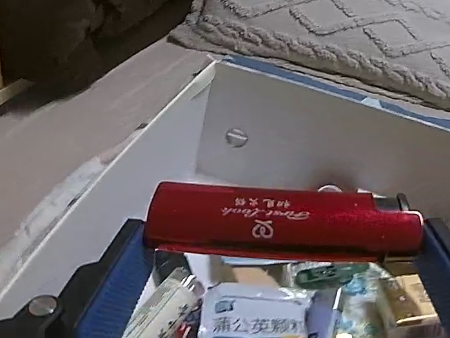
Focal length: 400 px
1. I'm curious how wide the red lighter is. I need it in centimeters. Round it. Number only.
2
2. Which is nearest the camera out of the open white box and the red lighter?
red lighter
